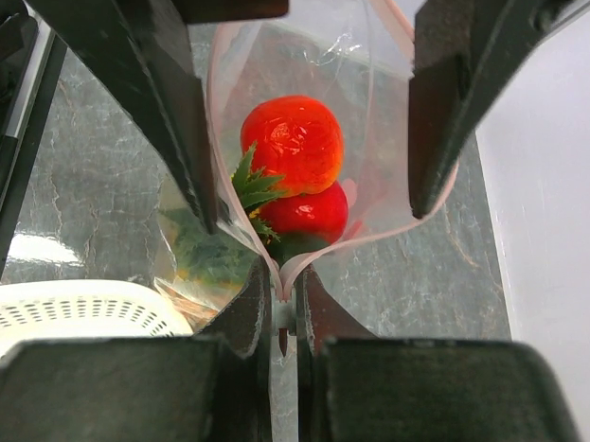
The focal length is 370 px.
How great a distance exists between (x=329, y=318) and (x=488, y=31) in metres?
0.080

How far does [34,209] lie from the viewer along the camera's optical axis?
36.2 cm

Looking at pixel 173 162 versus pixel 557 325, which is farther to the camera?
pixel 557 325

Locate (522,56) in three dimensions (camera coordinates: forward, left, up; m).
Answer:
(0.095, -0.059, 0.043)

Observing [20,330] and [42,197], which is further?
[42,197]

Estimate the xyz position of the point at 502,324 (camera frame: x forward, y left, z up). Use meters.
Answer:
(0.613, -0.344, -0.171)

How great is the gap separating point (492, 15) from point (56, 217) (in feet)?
1.329

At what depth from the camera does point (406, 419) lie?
0.100 ft

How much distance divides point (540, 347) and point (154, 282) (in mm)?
590

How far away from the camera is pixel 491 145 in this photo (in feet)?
2.385

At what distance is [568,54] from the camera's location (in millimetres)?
625

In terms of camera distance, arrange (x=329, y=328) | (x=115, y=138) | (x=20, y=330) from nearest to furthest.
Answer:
1. (x=329, y=328)
2. (x=20, y=330)
3. (x=115, y=138)

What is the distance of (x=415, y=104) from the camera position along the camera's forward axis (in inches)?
5.38

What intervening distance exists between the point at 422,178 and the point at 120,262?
0.343 metres

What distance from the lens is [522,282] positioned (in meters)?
0.630

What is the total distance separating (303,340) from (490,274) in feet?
2.143

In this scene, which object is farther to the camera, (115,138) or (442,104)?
(115,138)

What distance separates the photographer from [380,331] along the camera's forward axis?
0.500m

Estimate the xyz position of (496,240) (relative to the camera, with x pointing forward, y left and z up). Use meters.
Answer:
(0.672, -0.367, -0.036)

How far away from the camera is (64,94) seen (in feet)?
1.342

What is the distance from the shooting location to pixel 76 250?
0.368m

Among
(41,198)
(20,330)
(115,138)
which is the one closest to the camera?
(20,330)

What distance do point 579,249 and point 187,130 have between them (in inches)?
25.61
